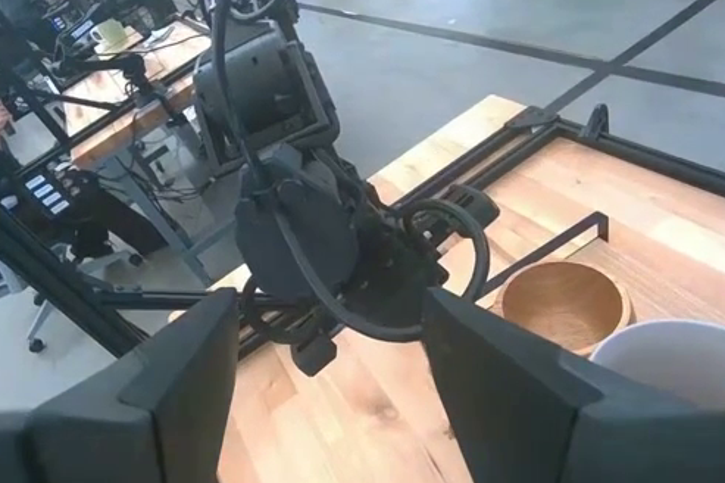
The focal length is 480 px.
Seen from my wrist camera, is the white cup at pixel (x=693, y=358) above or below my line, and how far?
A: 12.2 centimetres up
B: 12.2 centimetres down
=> B
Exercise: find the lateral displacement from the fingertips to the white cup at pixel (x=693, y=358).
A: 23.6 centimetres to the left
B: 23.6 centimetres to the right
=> B
